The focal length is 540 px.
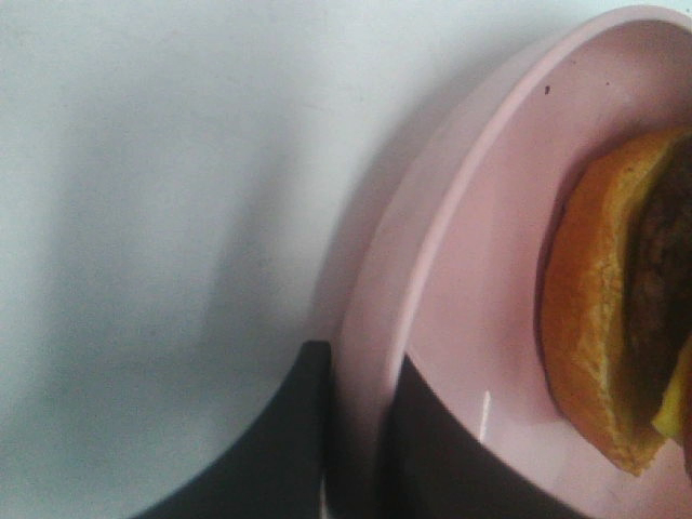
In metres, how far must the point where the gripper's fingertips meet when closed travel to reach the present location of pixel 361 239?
0.034

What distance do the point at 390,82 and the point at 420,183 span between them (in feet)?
0.139

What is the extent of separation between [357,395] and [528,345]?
80 millimetres

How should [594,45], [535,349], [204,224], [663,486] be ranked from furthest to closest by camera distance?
1. [663,486]
2. [535,349]
3. [594,45]
4. [204,224]

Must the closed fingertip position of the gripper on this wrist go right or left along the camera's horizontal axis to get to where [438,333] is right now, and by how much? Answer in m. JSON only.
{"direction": "right", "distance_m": 0.023}

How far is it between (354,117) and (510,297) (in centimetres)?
6.7

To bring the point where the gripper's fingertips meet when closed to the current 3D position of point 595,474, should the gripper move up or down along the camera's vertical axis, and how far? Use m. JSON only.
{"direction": "down", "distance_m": 0.043}

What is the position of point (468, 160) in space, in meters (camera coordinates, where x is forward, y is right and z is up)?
(0.095, 0.022, 0.014)

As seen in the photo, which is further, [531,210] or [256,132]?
[531,210]

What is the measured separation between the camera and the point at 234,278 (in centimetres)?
11.7

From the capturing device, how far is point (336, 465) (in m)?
0.094

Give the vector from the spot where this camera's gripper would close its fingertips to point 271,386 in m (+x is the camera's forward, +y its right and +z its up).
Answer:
(0.004, -0.017, -0.003)

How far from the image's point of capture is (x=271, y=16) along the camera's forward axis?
0.375ft

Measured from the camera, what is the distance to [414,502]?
0.063 meters

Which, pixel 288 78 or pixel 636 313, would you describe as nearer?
pixel 288 78

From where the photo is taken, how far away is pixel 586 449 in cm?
16.7

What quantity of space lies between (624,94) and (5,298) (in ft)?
0.516

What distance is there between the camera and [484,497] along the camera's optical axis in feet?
0.209

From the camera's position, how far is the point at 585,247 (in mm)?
144

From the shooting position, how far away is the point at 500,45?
0.511 ft

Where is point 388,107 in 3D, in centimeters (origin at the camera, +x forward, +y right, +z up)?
(13.5, 1.1, 3.3)

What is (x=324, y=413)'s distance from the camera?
92 mm

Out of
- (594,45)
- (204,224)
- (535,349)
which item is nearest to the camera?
(204,224)

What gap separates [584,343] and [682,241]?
34 mm

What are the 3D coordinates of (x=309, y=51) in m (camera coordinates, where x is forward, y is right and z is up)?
(0.120, -0.008, 0.041)

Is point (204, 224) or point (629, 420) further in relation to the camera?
point (629, 420)
